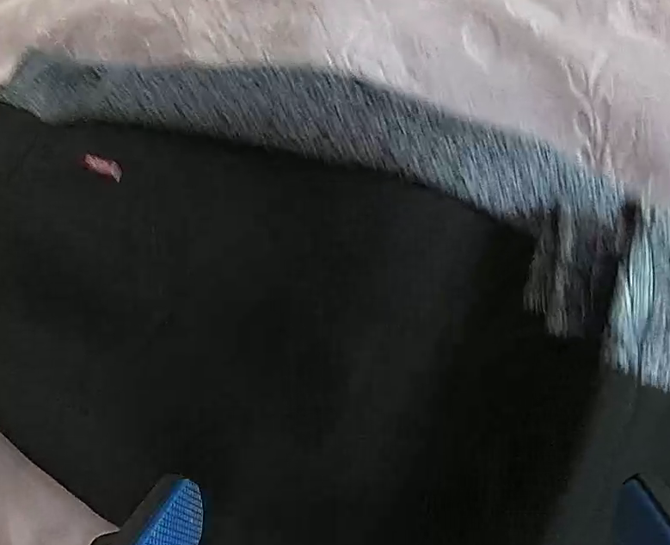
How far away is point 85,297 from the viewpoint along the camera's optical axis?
0.702 ft

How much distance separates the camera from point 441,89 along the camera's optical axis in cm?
21.1

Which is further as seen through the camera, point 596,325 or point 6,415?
point 6,415

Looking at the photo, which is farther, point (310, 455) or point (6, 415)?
point (6, 415)

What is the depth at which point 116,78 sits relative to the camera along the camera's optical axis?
0.238 meters

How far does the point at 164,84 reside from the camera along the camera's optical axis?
21.5cm

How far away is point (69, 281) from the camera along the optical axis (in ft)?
0.716

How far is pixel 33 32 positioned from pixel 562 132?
1.124ft

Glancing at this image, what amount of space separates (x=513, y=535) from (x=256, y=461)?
8.7cm

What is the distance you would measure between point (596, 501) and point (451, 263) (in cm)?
8.6

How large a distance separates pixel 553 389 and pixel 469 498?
0.043 metres

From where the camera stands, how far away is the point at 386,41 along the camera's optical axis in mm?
223

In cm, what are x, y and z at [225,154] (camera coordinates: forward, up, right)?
(20.8, 4.8, -4.5)

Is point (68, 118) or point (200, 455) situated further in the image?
point (68, 118)

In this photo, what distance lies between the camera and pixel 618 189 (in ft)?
0.566

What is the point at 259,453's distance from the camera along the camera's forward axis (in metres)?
0.170

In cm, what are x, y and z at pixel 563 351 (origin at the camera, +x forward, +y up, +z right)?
(14.7, -2.3, 6.8)

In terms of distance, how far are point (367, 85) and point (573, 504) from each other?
159 millimetres

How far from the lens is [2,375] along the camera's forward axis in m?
0.218

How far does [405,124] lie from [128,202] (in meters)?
0.122

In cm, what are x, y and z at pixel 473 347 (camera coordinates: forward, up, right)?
(16.3, -2.4, 4.4)
